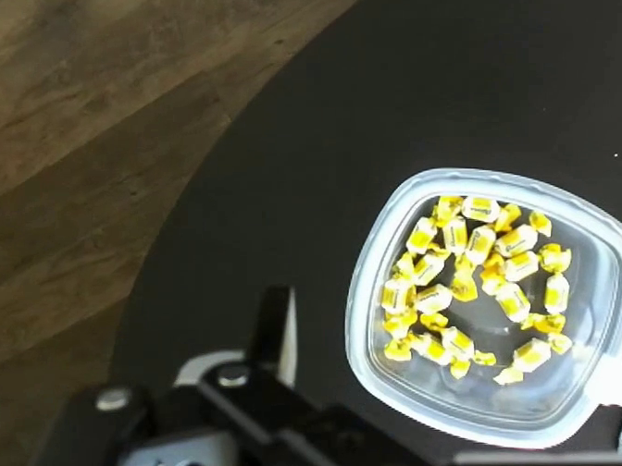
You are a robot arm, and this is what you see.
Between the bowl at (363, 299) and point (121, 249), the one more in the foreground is the bowl at (363, 299).
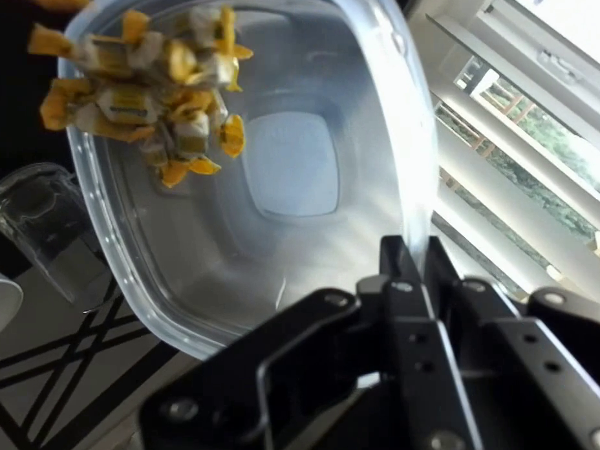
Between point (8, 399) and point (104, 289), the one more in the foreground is point (104, 289).
